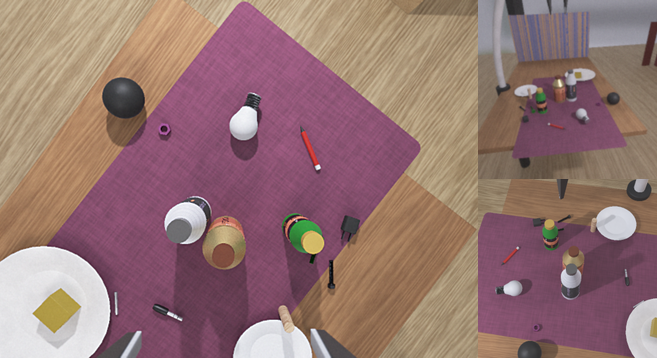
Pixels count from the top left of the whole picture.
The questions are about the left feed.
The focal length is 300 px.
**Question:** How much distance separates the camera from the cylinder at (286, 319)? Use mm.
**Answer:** 505

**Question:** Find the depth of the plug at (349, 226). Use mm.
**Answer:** 537

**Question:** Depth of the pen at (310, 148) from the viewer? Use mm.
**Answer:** 542

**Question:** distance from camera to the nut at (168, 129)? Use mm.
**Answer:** 535

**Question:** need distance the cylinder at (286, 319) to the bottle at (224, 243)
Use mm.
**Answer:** 198

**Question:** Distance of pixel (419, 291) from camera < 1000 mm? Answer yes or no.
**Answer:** yes

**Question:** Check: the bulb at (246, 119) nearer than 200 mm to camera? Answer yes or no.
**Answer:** no

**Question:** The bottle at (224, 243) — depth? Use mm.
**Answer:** 415

